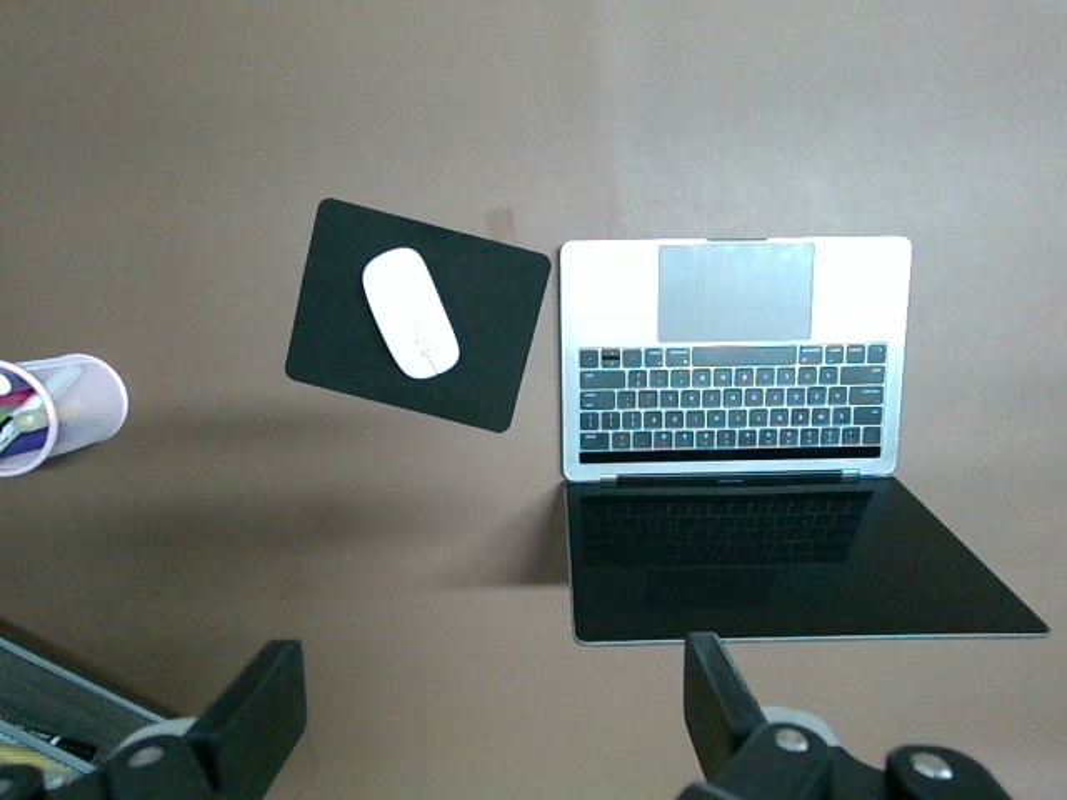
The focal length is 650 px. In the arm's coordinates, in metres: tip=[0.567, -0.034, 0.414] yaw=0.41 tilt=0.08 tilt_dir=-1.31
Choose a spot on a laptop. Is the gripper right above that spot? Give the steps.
Laptop: pixel (739, 509)
Going straight down, the gripper lands at: (533, 398)
Error right in the picture ≈ 0.173 m
Error up in the picture ≈ -0.091 m
Picture right, in the arm's axes = (cos(yaw), sin(yaw)) = (cos(0.41), sin(0.41)) = (0.917, 0.399)
Picture up, in the arm's axes = (-sin(yaw), cos(yaw)) = (-0.399, 0.917)
Move = error right × picture right + error up × picture up = 0.173 × (0.917, 0.399) + (-0.091) × (-0.399, 0.917) = (0.195, -0.014) m
Target = tip + move = (0.567, -0.034) + (0.195, -0.014) = (0.762, -0.048) m
Distance to move = √(0.195² + (-0.014)²) = 0.196 m
Lined up (within 0.02 m)? 0.196 ≥ 0.02, so no
